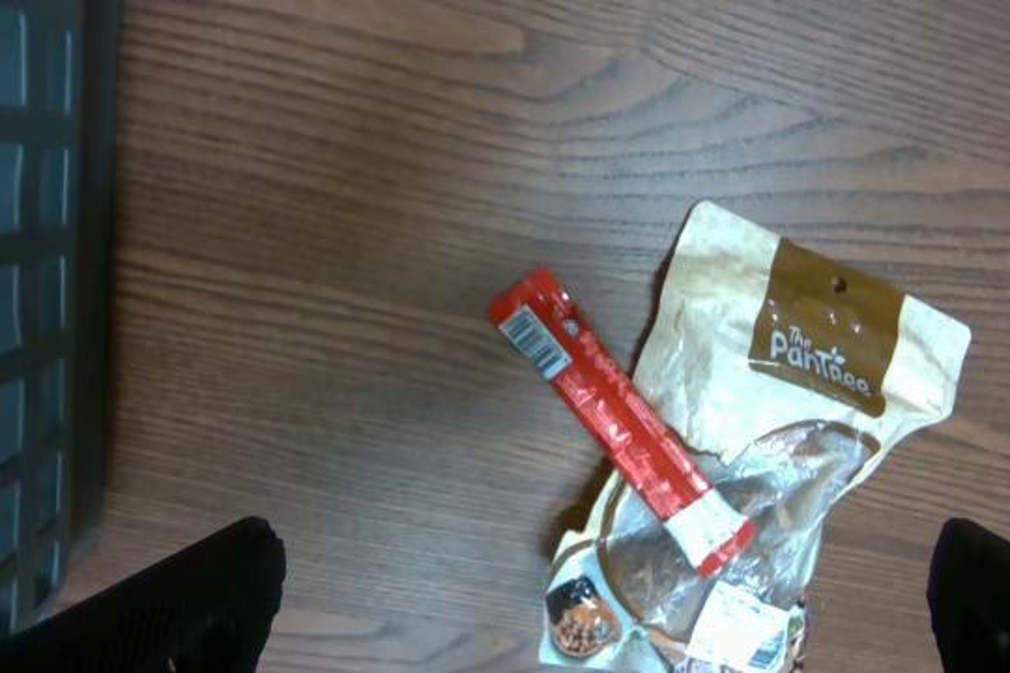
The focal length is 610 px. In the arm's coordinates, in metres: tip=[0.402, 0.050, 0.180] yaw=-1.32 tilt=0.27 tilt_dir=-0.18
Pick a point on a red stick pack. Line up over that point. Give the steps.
Red stick pack: at (533, 315)
Where the gripper would land: (549, 331)
Error right in the image ≈ -0.007 m
Error up in the image ≈ 0.008 m
Image right, in the arm's axes = (cos(yaw), sin(yaw)) = (cos(-1.32), sin(-1.32)) = (0.248, -0.969)
Image up, in the arm's axes = (-sin(yaw), cos(yaw)) = (0.969, 0.248)
Move = error right · image right + error up · image up = -0.007 · (0.248, -0.969) + 0.008 · (0.969, 0.248) = (0.006, 0.009) m
New position = tip + move = (0.402, 0.050) + (0.006, 0.009) = (0.408, 0.059) m
Length of the move = √(0.006² + 0.009²) = 0.011 m
Lined up before moving (within 0.02 m)? 0.011 < 0.02, so yes
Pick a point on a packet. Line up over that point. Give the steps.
Packet: at (801, 363)
Where the gripper would land: (549, 331)
Error right in the image ≈ 0.107 m
Error up in the image ≈ -0.011 m
Image right, in the arm's axes = (cos(yaw), sin(yaw)) = (cos(-1.32), sin(-1.32)) = (0.248, -0.969)
Image up, in the arm's axes = (-sin(yaw), cos(yaw)) = (0.969, 0.248)
Move = error right · image right + error up · image up = 0.107 · (0.248, -0.969) + (-0.011) · (0.969, 0.248) = (0.016, -0.106) m
New position = tip + move = (0.402, 0.050) + (0.016, -0.106) = (0.418, -0.056) m
Length of the move = √(0.016² + (-0.106)²) = 0.107 m
Lined up before moving (within 0.02 m)? 0.107 ≥ 0.02, so no
